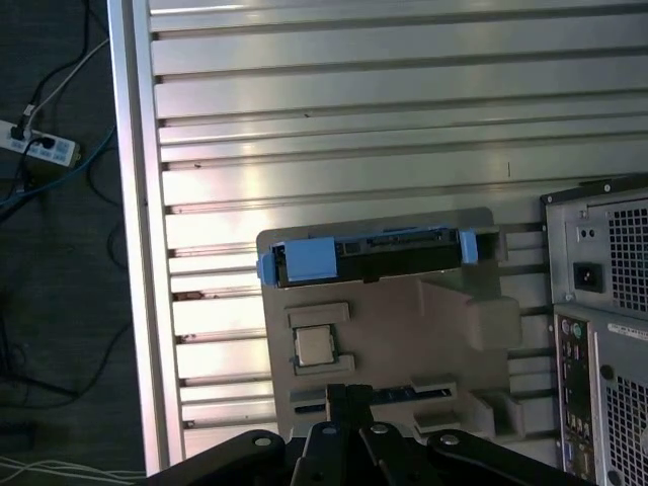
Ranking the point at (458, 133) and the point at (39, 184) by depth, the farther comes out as the point at (39, 184).
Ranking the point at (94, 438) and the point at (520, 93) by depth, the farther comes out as the point at (94, 438).
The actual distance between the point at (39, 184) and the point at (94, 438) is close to 77.5 centimeters.
